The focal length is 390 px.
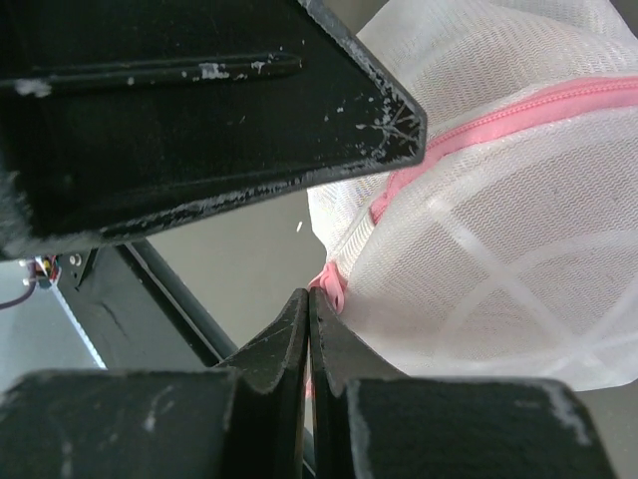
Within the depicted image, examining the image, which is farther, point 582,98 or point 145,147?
point 582,98

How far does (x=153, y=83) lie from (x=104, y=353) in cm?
44.0

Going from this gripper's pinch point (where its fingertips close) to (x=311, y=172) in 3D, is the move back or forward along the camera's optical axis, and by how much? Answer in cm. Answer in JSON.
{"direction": "back", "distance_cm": 6.6}

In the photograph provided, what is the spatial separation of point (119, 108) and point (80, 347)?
48.7 centimetres

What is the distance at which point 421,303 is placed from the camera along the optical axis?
0.436ft

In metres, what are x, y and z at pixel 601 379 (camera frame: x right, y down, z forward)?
(0.116, 0.056, 0.158)

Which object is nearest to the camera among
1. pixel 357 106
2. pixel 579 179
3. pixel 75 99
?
pixel 75 99

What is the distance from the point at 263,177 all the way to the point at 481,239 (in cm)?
7.1

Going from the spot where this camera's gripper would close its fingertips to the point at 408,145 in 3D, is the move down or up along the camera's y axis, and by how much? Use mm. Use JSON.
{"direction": "up", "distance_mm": 43}

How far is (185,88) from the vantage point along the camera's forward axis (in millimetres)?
68

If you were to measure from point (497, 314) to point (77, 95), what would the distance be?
13.2 centimetres

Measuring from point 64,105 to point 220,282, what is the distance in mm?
280

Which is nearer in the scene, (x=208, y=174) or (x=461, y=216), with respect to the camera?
(x=208, y=174)

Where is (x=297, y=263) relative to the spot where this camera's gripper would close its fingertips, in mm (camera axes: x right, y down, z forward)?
(-12, -5, 138)

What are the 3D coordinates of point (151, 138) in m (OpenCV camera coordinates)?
(-0.029, -0.018, 0.067)

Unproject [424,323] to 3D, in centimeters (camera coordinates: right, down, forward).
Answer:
(3.7, 2.9, 13.8)

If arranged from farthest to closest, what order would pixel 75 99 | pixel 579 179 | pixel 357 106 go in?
pixel 579 179
pixel 357 106
pixel 75 99

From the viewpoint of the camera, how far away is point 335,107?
0.082 m

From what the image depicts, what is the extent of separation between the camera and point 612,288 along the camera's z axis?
0.124 metres

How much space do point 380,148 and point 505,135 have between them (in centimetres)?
4.1

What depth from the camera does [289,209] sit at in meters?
0.289

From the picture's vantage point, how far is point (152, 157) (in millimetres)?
68

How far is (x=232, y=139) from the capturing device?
0.074m

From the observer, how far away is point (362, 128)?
8.6 cm

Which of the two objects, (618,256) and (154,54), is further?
(618,256)

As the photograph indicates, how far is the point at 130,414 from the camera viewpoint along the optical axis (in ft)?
0.101

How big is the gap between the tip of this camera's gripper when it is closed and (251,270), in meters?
0.171
